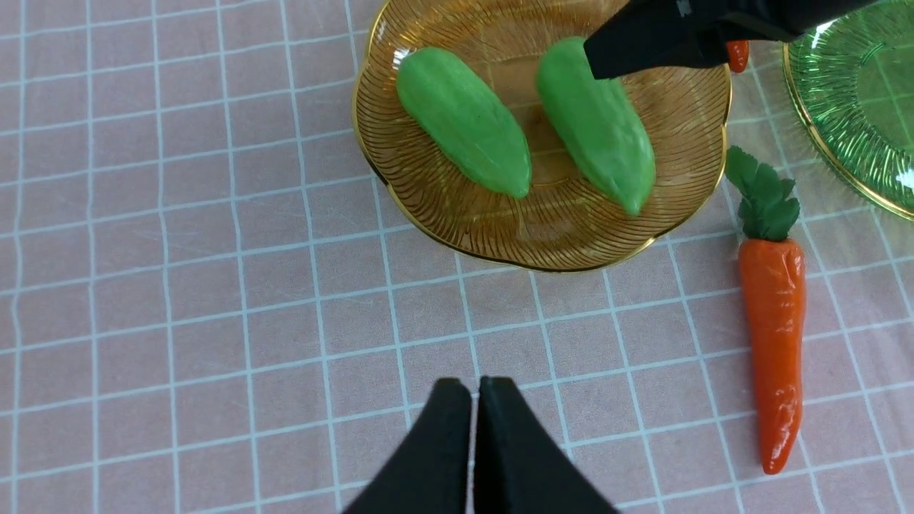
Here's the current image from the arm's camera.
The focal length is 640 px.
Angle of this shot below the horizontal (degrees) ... 73 deg
